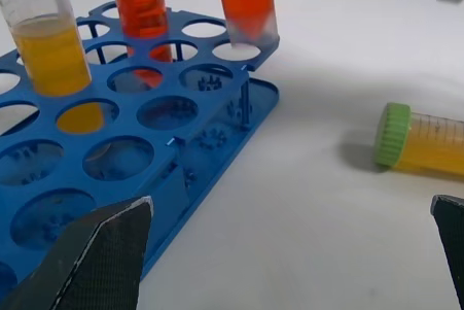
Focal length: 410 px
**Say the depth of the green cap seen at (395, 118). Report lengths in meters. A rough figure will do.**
That's 0.21 meters.

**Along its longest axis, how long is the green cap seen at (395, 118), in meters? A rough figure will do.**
I'd put the green cap seen at (395, 118) at 0.03 meters.

